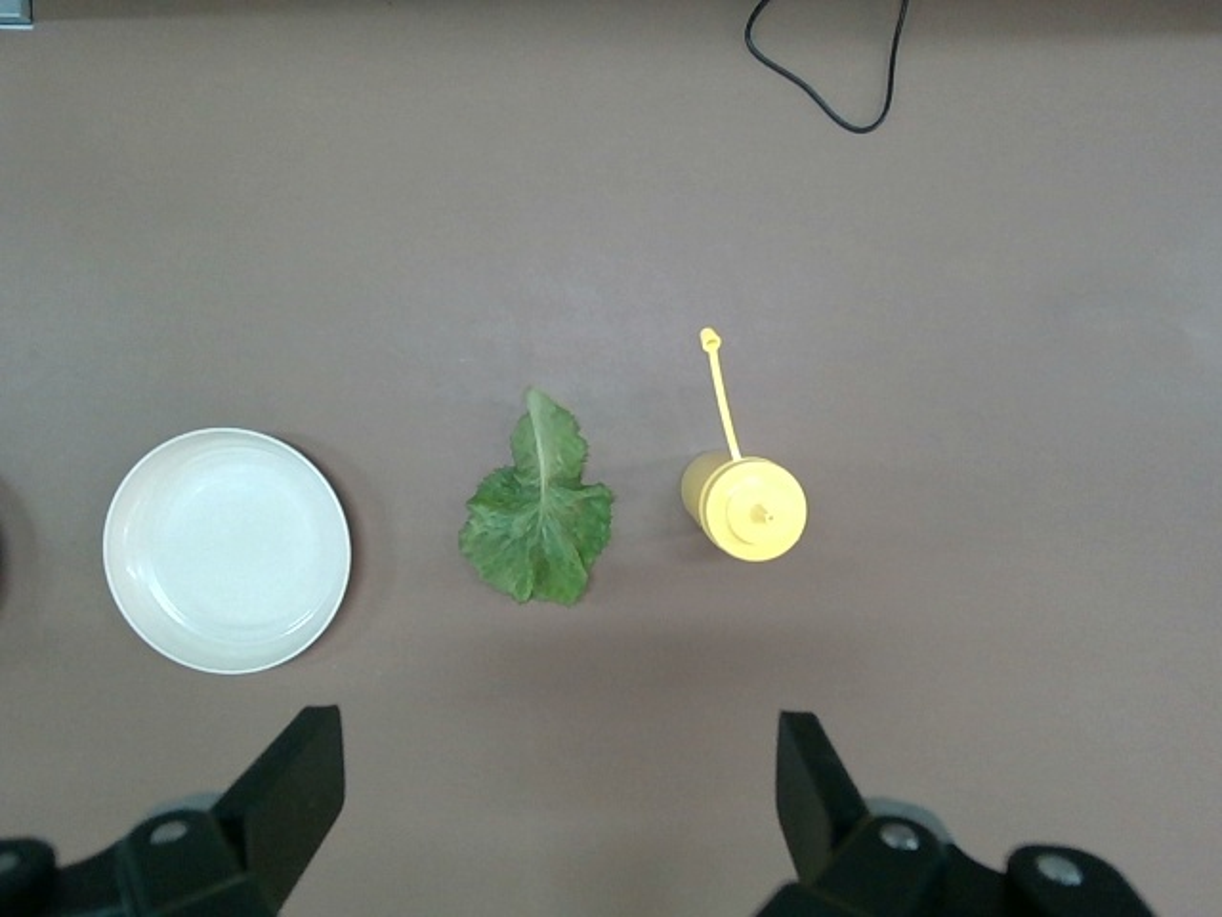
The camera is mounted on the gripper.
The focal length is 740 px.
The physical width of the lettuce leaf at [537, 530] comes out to 4.4 in.
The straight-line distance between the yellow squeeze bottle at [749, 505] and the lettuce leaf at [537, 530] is 8.4 in.
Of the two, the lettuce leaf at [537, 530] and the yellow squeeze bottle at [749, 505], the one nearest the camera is the yellow squeeze bottle.
